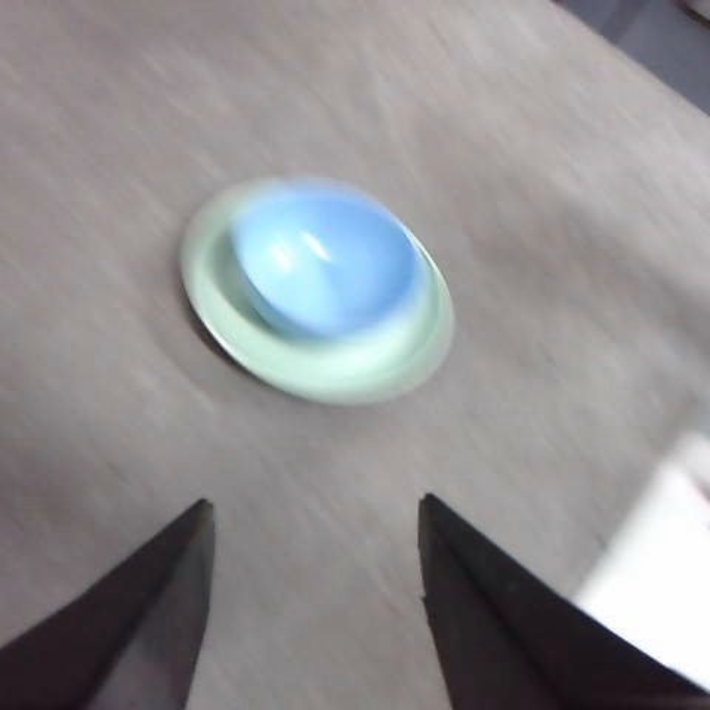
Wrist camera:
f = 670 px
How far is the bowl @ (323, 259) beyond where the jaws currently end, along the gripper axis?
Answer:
Roughly 41.8 cm ahead of the tips.
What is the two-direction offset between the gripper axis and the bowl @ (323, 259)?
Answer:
Move 0.2 cm to the right and 4.3 cm down.
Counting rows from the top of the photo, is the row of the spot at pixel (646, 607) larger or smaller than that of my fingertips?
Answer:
The row number is larger for the spot at pixel (646, 607).
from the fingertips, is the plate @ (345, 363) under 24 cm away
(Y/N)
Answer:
N
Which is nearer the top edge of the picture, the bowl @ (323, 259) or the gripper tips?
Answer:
The bowl @ (323, 259) is nearer the top of the picture than the gripper tips.
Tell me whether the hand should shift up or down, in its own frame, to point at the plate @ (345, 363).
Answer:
Move the gripper down.
